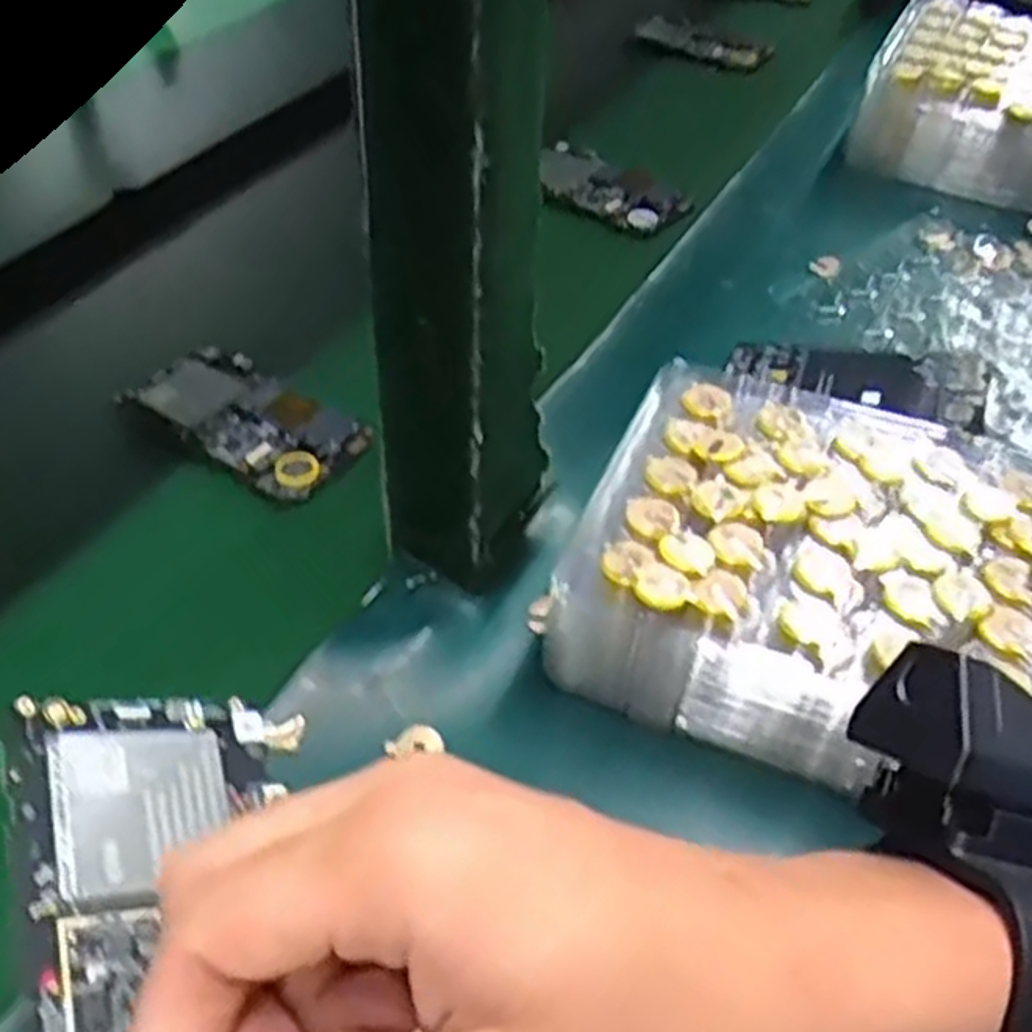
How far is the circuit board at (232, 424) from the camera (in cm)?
52.6
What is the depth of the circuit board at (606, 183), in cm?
71.3
